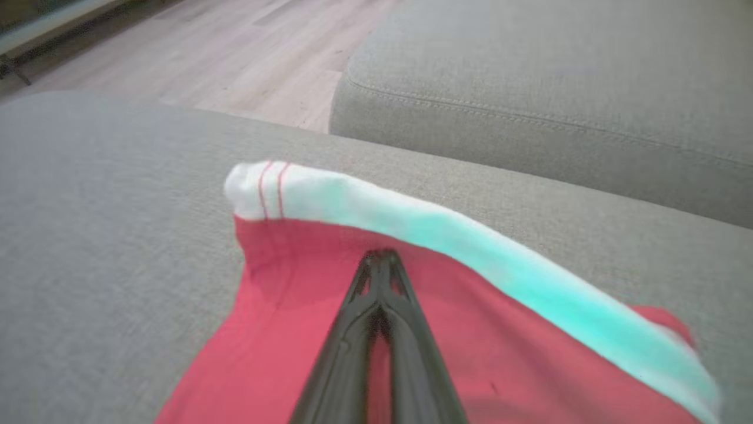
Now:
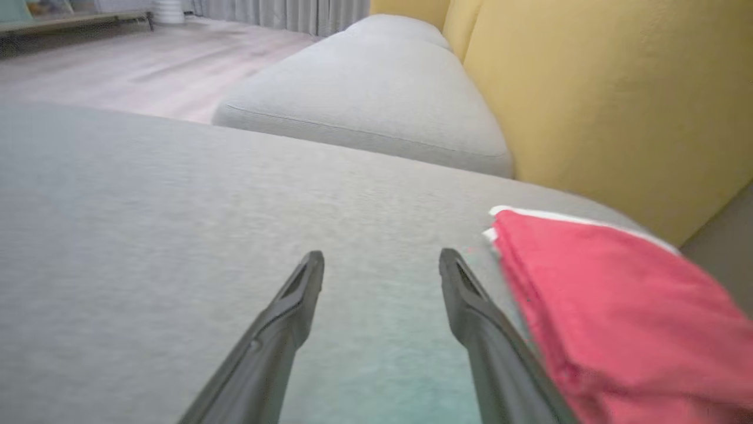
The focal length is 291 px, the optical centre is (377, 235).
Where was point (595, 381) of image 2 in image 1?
out of view
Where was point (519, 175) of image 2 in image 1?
out of view
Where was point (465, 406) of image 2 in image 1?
out of view
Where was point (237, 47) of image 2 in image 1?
out of view
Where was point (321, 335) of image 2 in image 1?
out of view
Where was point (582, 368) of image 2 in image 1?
out of view
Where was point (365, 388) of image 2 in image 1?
out of view
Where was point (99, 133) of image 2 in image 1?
[175, 203]
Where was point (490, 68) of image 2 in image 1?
out of view
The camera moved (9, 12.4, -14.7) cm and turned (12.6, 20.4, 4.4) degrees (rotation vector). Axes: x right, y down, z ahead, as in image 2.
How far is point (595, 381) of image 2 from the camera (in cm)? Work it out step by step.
Same point in image 1: out of view, so can't triangulate
Depth by eye ≈ 13.0 cm
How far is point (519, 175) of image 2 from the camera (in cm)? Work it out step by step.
Same point in image 1: out of view, so can't triangulate
Depth by eye ≈ 53.5 cm
